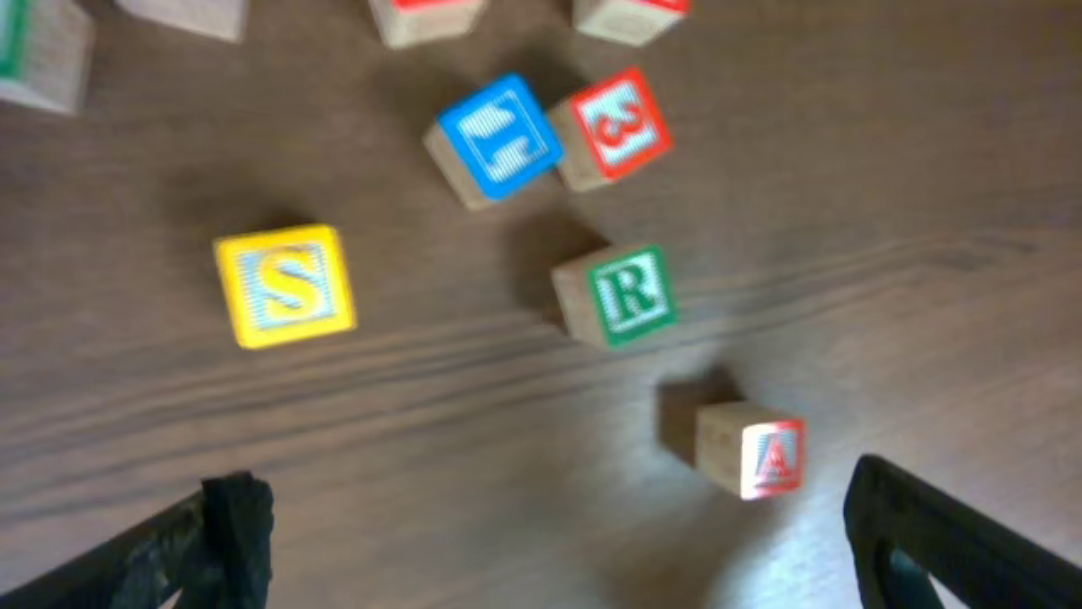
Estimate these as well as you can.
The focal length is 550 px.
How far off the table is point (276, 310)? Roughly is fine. 0.03 metres
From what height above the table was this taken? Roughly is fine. 0.20 metres
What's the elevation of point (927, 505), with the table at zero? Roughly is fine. 0.15 metres
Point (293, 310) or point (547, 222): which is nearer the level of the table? point (547, 222)
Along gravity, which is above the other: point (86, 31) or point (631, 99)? point (631, 99)
